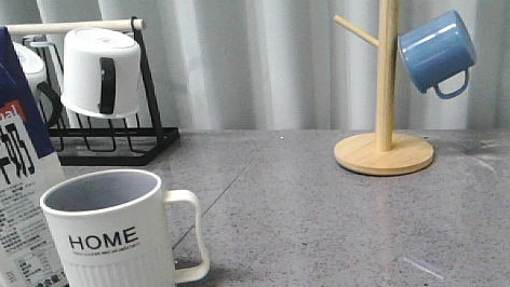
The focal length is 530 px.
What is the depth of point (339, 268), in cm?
45.5
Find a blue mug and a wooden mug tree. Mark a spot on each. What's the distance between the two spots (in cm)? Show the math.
Blue mug: at (438, 51), depth: about 58.3 cm
Wooden mug tree: at (379, 153), depth: about 66.9 cm
Difference across the image: about 11.3 cm
Depth difference = 66.9 - 58.3 = 8.6 cm
Total distance = sqrt(difference across the image^2 + depth difference^2) = sqrt(11.3^2 + 8.6^2) = 14.2 cm
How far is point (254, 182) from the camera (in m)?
0.64
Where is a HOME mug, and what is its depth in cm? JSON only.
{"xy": [106, 218], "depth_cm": 35.4}
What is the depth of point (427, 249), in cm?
47.5
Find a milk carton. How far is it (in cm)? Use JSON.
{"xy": [17, 167], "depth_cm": 38.6}
